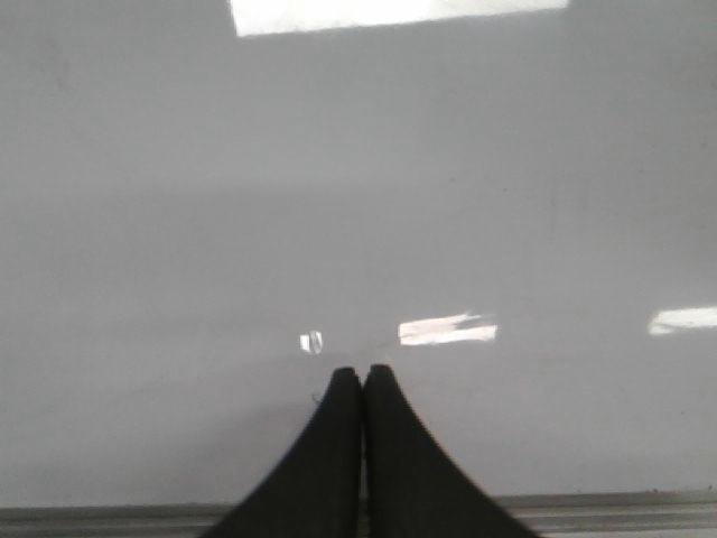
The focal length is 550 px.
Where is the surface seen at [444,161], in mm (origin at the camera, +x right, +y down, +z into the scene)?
(22, -26, 149)

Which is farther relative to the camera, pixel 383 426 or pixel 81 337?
pixel 81 337

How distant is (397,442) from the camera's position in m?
0.083

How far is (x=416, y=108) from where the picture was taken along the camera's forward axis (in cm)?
15.0

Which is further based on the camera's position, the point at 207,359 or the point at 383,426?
the point at 207,359

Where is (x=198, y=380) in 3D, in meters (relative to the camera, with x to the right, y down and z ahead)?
(-0.044, 0.033, 0.147)

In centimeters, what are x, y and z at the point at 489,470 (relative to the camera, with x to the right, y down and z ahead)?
(3.3, 5.5, 14.3)

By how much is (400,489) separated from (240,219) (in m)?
0.096

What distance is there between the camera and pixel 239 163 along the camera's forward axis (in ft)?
0.491

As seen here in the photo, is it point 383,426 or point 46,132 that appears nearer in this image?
point 383,426

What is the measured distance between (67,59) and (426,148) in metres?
0.101

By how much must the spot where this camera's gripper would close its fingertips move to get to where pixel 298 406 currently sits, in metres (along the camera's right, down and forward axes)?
(-0.018, 0.008, 0.029)

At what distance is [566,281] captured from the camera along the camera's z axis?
147 mm

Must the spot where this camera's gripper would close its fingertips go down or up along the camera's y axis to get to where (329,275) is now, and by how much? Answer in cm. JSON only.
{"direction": "up", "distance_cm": 2.7}

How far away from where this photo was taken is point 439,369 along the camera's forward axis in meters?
0.146

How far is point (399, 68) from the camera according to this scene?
0.151m

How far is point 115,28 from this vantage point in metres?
0.152

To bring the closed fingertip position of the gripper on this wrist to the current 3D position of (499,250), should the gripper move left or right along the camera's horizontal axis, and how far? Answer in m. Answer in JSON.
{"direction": "right", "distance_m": 0.036}

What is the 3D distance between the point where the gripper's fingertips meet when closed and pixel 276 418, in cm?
3.9

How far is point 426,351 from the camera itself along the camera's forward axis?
0.481ft

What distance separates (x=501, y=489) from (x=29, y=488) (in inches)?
4.79

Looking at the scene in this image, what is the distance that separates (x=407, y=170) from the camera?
0.149m

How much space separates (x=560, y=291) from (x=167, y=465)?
113mm

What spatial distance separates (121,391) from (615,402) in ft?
0.428

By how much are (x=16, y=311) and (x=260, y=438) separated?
0.242 feet
